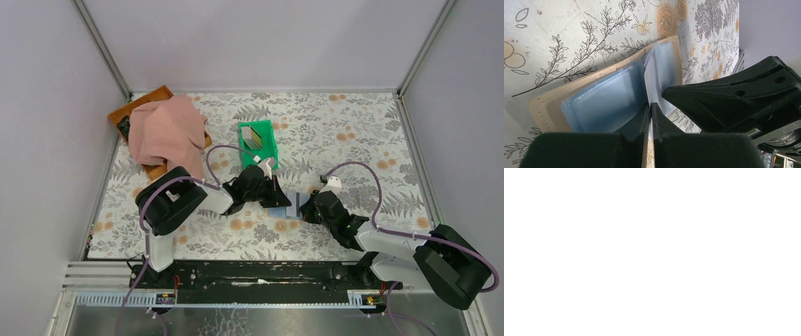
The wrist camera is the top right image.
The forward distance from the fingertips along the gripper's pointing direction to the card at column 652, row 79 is two centimetres.
